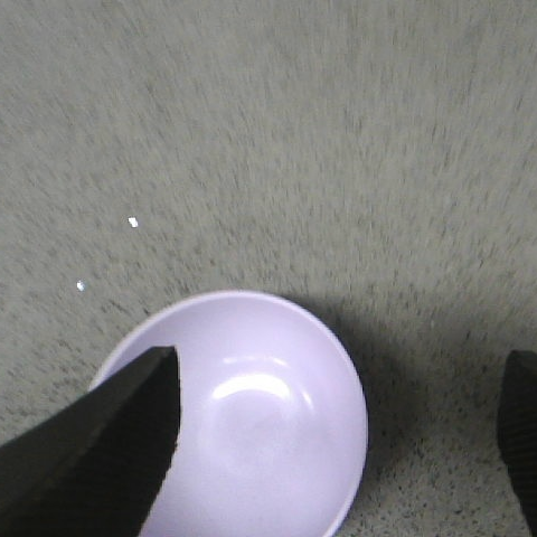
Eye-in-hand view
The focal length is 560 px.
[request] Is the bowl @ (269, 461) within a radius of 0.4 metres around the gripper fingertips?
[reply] yes
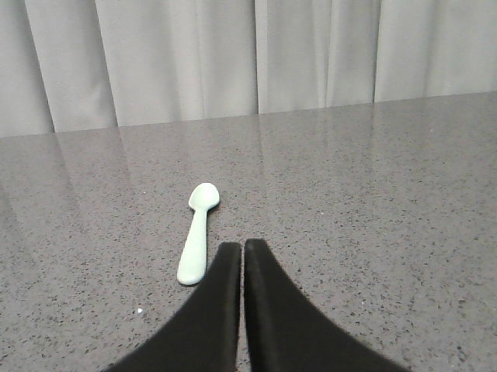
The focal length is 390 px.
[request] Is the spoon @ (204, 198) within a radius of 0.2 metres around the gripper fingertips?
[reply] no
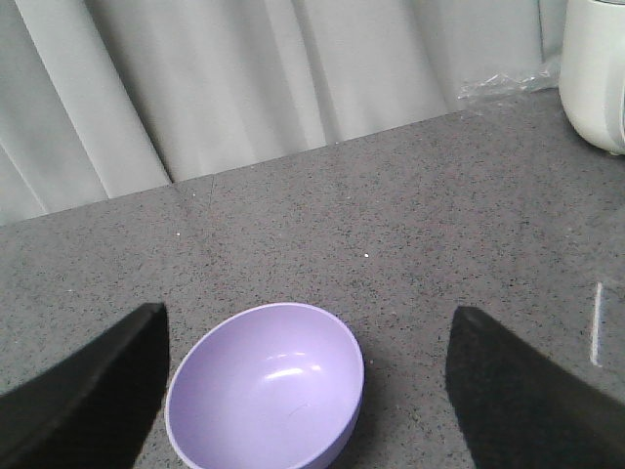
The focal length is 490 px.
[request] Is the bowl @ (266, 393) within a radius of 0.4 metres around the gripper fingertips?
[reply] yes
